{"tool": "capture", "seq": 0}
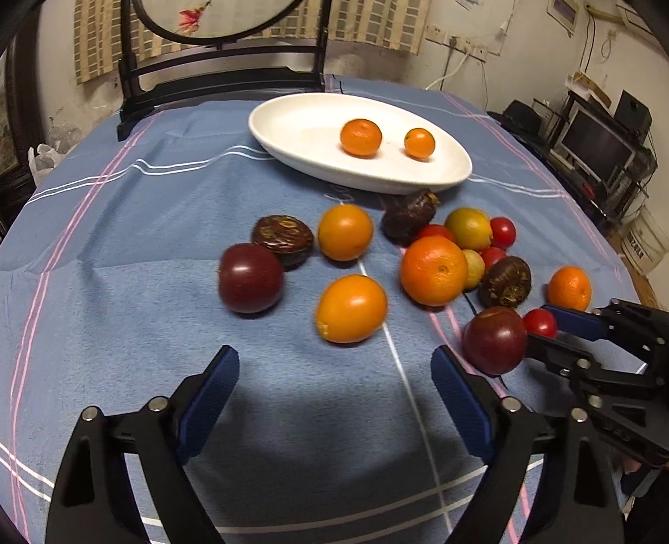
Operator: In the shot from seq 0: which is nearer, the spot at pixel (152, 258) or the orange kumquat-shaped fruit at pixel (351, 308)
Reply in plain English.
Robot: Of the spot at pixel (152, 258) and the orange kumquat-shaped fruit at pixel (351, 308), the lower depth value goes to the orange kumquat-shaped fruit at pixel (351, 308).
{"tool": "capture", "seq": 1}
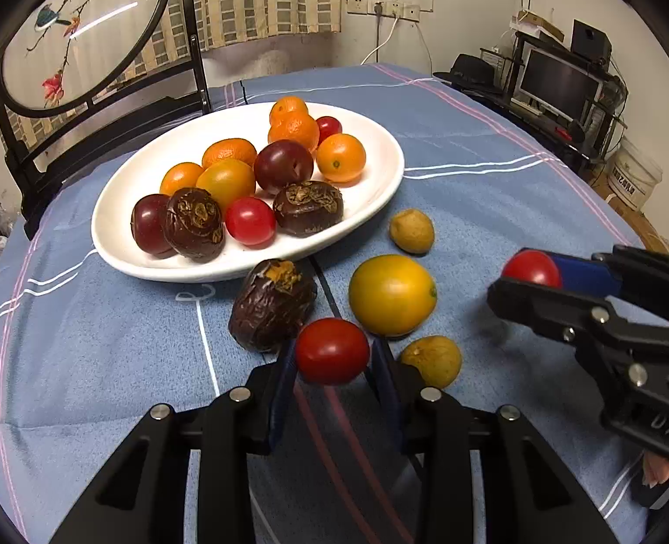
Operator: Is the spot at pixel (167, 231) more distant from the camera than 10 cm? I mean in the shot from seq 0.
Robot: Yes.
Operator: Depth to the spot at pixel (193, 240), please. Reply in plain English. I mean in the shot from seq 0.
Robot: Relative to the camera, the spot at pixel (193, 240) sits at a depth of 17.6 cm.
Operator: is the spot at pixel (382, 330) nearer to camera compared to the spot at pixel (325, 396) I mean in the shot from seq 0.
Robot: No.
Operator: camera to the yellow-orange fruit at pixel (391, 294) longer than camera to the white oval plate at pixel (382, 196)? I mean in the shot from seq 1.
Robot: No.
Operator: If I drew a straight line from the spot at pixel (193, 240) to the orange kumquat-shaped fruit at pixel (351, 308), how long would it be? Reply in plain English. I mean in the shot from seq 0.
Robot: The vector from the spot at pixel (193, 240) to the orange kumquat-shaped fruit at pixel (351, 308) has a length of 12.7 cm.
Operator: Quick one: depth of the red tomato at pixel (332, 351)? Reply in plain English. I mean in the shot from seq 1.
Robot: Looking through the camera, the red tomato at pixel (332, 351) is about 10.0 cm away.
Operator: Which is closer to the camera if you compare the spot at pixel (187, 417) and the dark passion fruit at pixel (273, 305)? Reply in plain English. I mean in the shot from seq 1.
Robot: Checking the spot at pixel (187, 417) against the dark passion fruit at pixel (273, 305), the one with less depth is the spot at pixel (187, 417).
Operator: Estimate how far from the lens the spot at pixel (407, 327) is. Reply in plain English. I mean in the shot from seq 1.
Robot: The camera is separated from the spot at pixel (407, 327) by 11.2 cm.
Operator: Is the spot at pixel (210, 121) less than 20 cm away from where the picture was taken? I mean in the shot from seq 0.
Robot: No.
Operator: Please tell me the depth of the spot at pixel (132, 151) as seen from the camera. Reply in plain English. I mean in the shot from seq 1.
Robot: The camera is separated from the spot at pixel (132, 151) by 29.1 cm.
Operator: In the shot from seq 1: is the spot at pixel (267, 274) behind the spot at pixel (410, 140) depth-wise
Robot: No.
